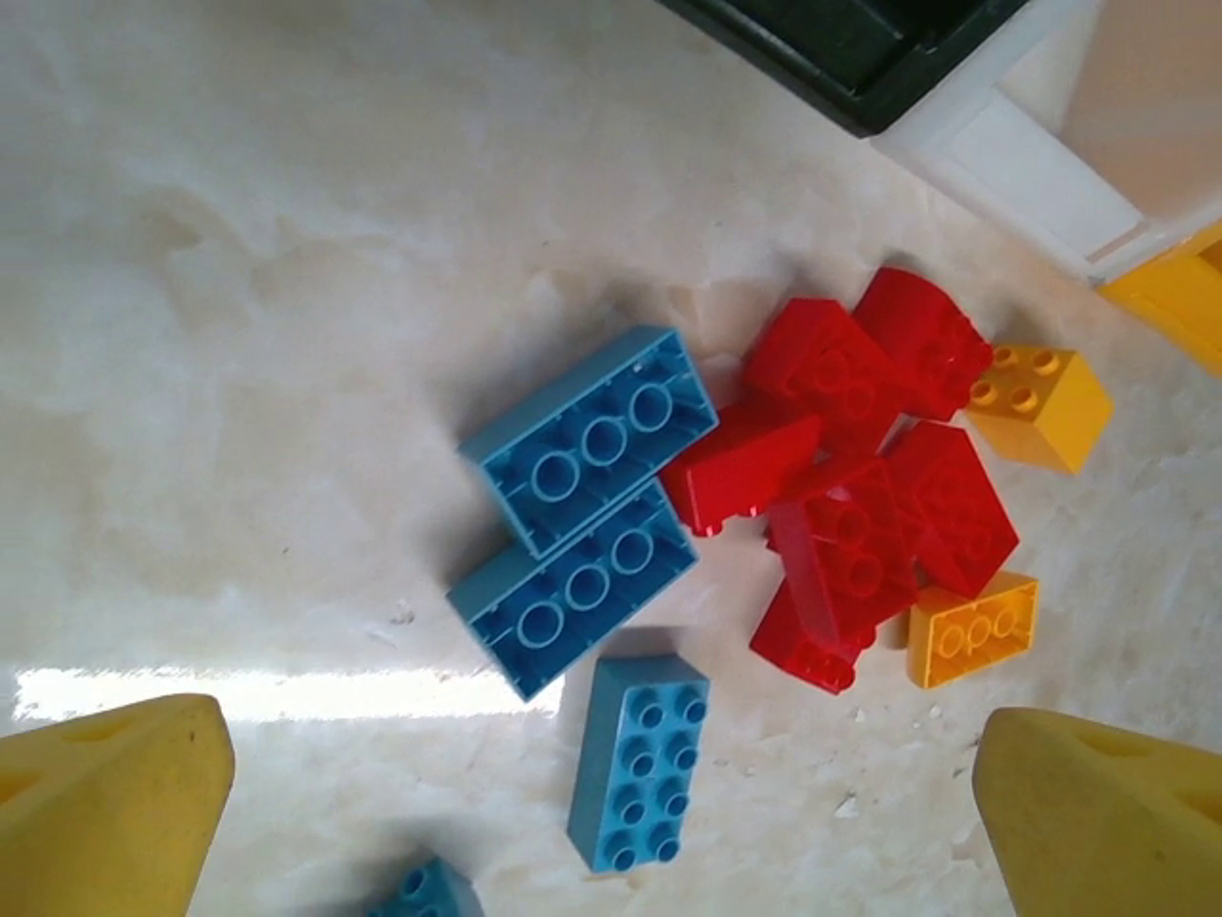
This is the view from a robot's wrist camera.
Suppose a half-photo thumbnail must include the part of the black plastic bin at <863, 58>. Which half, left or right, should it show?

Right.

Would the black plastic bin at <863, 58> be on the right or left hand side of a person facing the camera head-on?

Left.

